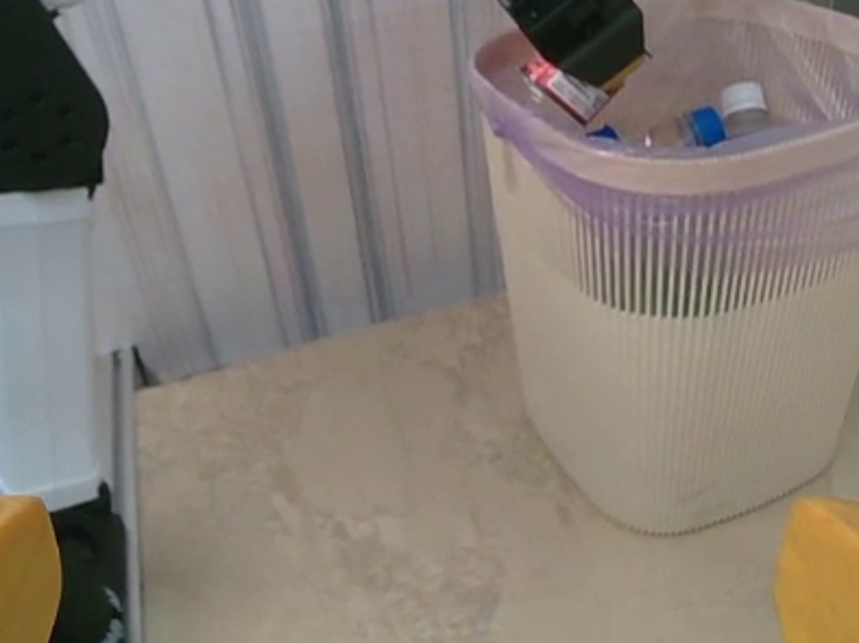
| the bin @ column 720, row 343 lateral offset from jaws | Right: 174 millimetres. |
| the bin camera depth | 493 millimetres. |
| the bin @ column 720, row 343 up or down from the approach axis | Down. |
